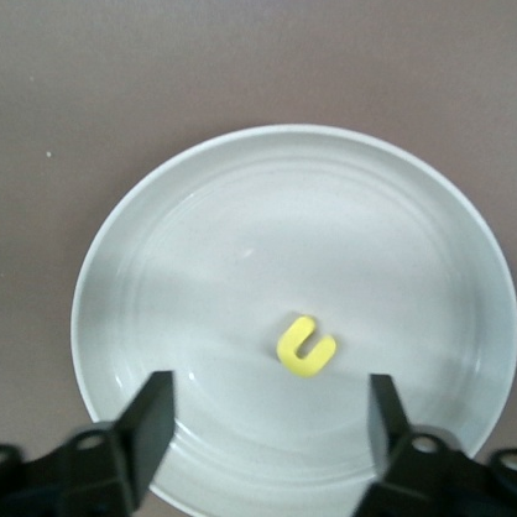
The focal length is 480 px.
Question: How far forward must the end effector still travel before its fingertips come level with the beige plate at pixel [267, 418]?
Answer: 7.4 centimeters

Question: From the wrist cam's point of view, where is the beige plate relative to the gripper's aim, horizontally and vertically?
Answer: 0.8 centimeters left, 4.9 centimeters down

